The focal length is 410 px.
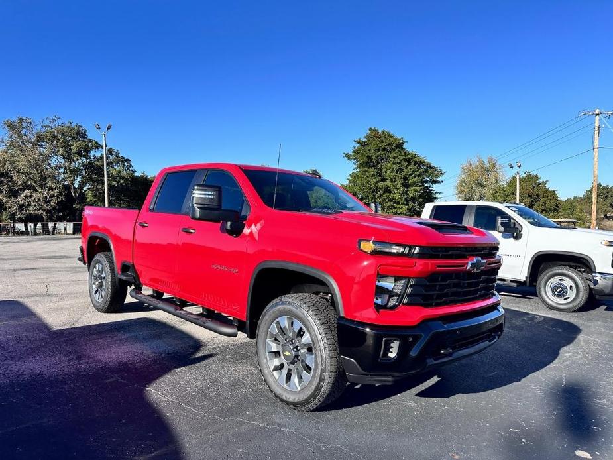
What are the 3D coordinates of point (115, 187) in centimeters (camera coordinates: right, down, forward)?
(-2010, -450, 4338)

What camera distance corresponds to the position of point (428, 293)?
282 centimetres

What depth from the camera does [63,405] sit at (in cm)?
307

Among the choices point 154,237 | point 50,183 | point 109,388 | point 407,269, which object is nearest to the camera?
point 407,269

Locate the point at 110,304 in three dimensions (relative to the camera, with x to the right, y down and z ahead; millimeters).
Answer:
(-2697, 1025, 5664)

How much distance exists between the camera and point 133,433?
2.71 metres

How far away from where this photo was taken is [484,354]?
4.52 m

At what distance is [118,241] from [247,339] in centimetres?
213

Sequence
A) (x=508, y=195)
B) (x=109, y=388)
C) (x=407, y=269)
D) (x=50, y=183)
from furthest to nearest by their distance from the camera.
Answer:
(x=508, y=195) > (x=50, y=183) > (x=109, y=388) > (x=407, y=269)

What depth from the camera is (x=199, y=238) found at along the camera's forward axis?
388 cm

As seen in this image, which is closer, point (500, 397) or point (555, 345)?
point (500, 397)

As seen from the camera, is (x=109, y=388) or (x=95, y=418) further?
(x=109, y=388)

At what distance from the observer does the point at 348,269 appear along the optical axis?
2754mm

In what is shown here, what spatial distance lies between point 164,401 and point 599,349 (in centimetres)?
483

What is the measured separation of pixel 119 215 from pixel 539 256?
6875mm

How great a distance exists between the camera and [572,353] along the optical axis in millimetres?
4668

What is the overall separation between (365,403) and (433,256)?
51.8 inches

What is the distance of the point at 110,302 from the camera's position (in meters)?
5.63

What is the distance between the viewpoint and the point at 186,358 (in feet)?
13.6

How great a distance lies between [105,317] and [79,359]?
1.70 meters

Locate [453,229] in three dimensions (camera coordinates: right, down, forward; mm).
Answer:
(1171, -8, 3279)

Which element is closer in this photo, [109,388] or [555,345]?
[109,388]

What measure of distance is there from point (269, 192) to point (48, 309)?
4355mm
